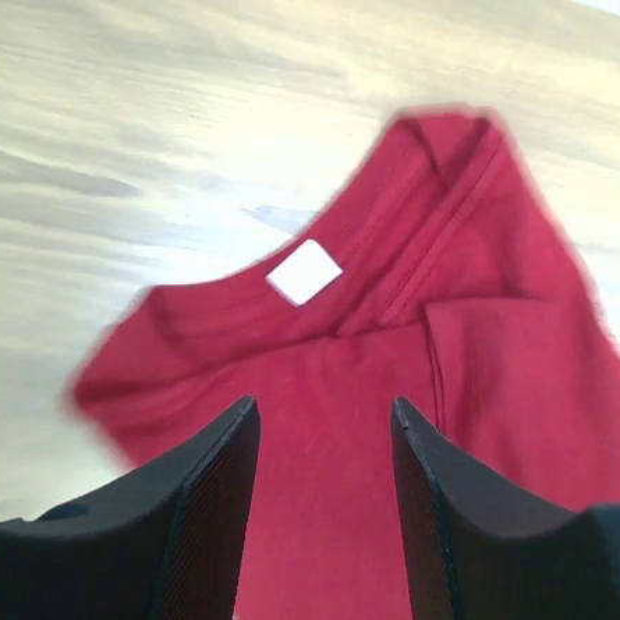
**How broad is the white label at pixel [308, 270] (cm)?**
2.9 cm

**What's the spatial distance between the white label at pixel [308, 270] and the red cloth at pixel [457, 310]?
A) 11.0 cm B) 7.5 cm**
B)

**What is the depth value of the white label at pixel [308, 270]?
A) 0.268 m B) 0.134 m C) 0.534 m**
A)

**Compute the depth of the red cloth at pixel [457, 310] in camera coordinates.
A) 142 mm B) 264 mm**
B)

